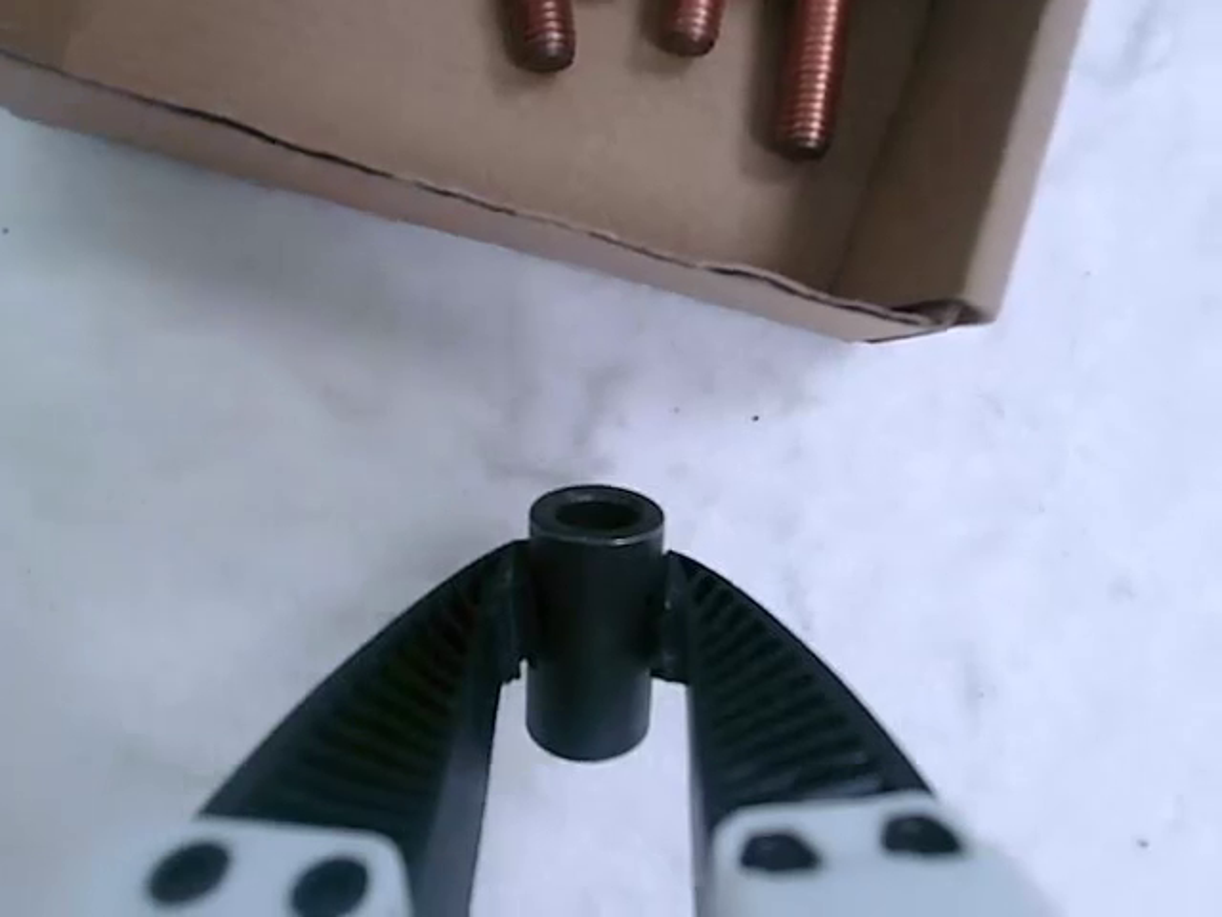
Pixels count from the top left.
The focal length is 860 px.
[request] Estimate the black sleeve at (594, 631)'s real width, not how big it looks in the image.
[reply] Probably around 2.1 cm.
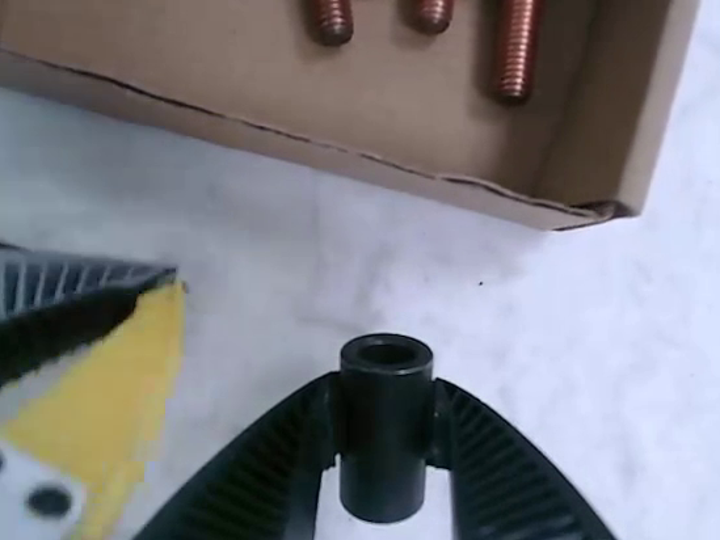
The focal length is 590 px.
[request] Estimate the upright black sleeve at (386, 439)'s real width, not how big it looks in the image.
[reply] Probably around 2.1 cm.
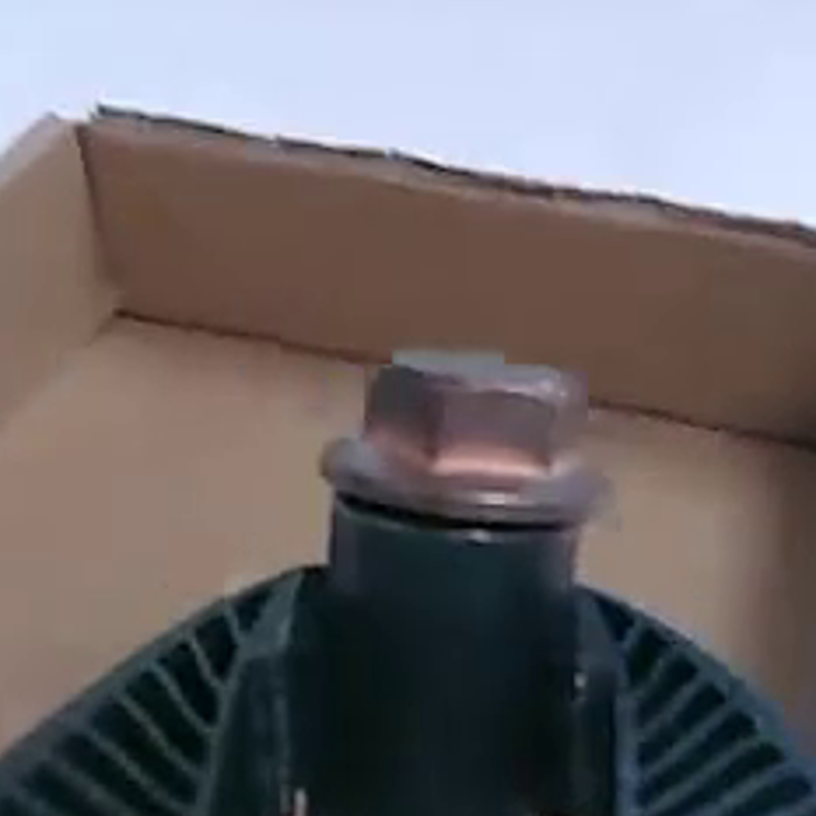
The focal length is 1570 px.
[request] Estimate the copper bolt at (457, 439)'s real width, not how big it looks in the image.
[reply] Probably around 1.7 cm.
